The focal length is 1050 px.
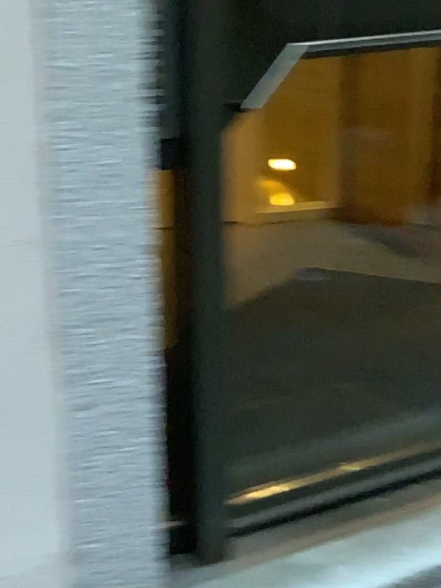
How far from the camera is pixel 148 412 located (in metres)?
1.67

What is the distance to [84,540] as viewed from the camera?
1.67m

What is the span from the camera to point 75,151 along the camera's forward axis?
1484mm

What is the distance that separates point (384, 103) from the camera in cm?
445

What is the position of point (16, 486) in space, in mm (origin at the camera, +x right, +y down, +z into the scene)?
(-311, 293, 1574)

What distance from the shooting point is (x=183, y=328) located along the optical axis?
77.3 inches

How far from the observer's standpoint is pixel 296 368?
3.16 m

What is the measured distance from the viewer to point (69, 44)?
56.6 inches

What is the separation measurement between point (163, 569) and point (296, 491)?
0.46 metres

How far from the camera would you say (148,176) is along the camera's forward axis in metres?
1.56

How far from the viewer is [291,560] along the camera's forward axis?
211cm

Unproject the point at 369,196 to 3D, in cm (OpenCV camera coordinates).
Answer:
(67, -44, 482)

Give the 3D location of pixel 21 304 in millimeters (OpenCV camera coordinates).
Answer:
(-288, 15, 1497)
